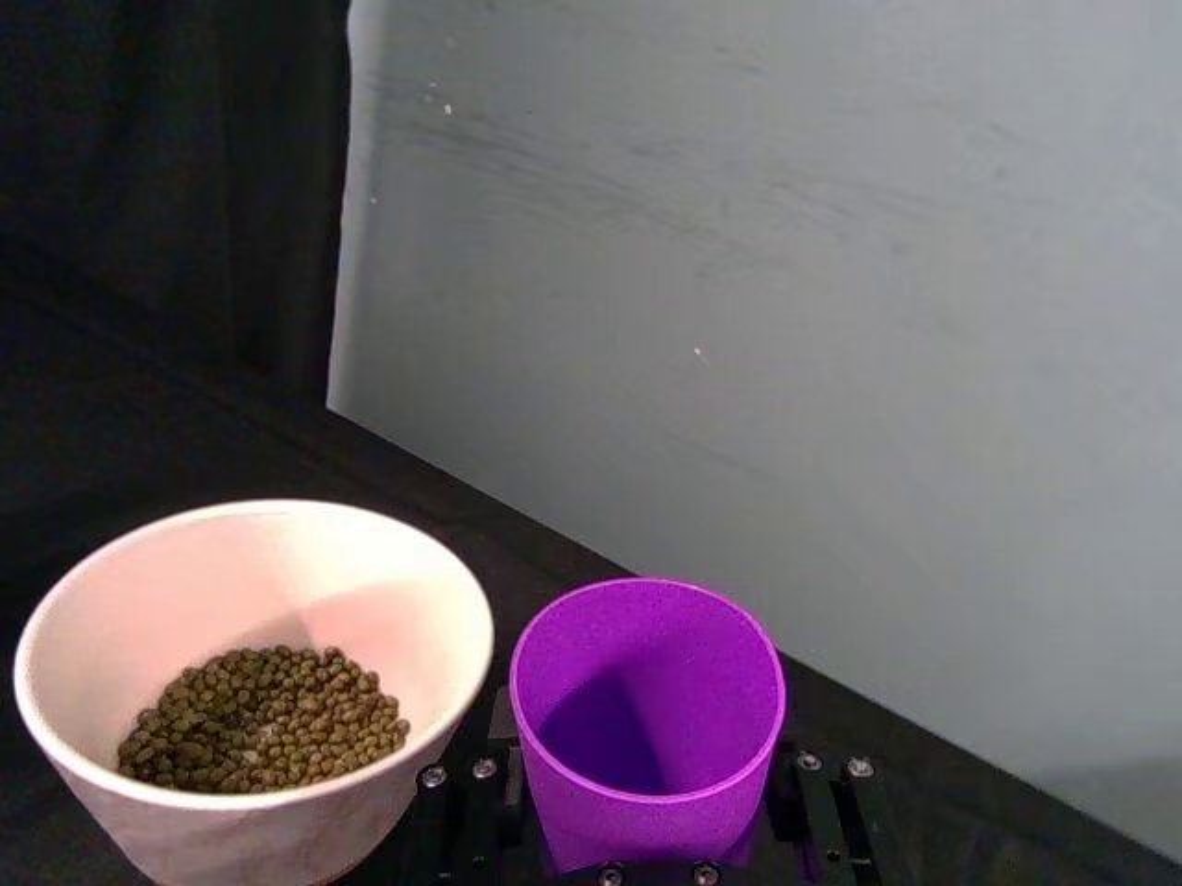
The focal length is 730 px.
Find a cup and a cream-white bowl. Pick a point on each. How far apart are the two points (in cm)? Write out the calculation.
Cup: pixel (645, 711), depth ≈ 16.7 cm
Cream-white bowl: pixel (276, 554), depth ≈ 27.9 cm
Gap across the image ≈ 13.5 cm
Depth gap = 27.9 - 16.7 = 11.2 cm
Distance = √(gap across the image² + depth gap²) = √(13.5² + 11.2²) = 17.5 cm
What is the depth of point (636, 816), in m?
0.117
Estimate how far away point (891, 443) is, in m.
0.624
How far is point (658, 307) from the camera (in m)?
0.687
